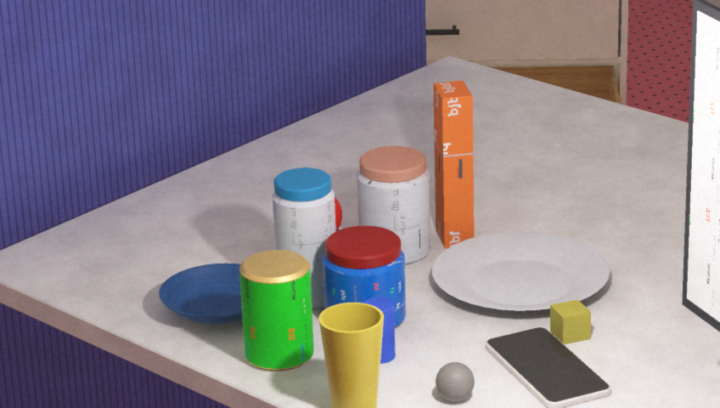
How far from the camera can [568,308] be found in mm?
2246

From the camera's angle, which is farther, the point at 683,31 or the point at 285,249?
the point at 683,31

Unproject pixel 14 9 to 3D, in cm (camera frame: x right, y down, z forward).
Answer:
(-41.0, -23.1, 249.0)

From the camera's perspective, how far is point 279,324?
2.181m

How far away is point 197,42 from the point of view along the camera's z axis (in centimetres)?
273.5

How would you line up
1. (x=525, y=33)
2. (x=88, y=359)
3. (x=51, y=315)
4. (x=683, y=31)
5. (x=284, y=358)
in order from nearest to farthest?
(x=284, y=358), (x=51, y=315), (x=88, y=359), (x=525, y=33), (x=683, y=31)

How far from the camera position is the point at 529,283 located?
2.368m

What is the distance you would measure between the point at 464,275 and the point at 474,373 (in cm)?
21.5

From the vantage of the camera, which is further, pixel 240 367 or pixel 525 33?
pixel 525 33

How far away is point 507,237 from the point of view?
2448 millimetres

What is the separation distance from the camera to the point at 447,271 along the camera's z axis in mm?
2378

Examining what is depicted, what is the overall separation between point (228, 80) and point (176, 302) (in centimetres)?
53.5

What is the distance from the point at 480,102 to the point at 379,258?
0.690 metres

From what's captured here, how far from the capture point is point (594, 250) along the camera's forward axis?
2.404m

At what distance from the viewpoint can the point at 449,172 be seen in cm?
242.6

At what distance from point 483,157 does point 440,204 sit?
259 mm

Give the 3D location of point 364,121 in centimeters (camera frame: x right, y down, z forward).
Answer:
(0.6, -11.1, 283.1)
